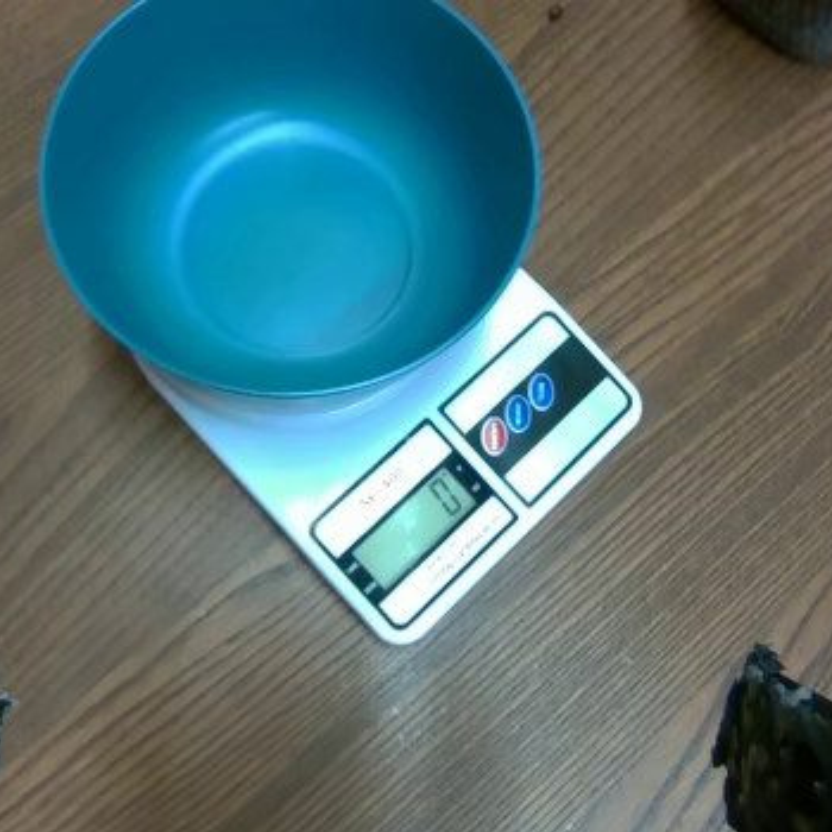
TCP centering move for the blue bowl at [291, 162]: Left 3.1 centimeters, up 3.0 centimeters
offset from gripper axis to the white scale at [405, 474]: Right 1.7 centimeters, down 8.1 centimeters
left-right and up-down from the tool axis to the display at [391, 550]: Right 1.1 centimeters, down 10.6 centimeters
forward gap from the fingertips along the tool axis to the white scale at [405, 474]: 20.2 centimeters
